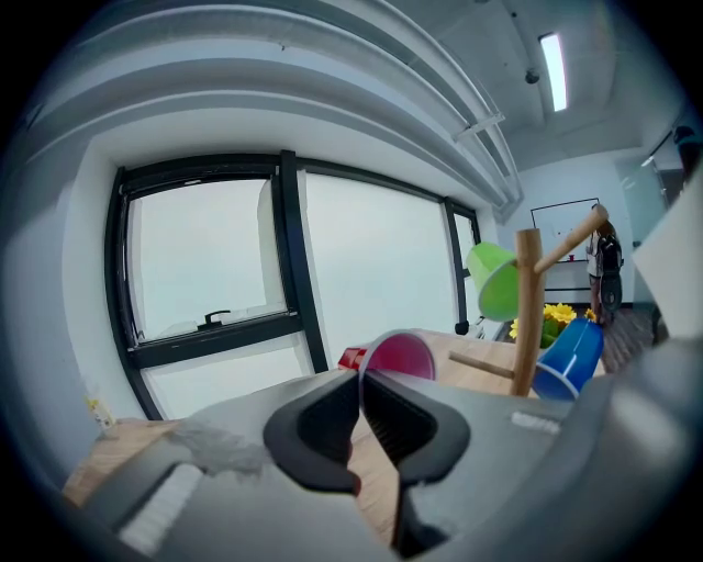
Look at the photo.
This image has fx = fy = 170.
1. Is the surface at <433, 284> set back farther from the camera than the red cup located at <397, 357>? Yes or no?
Yes
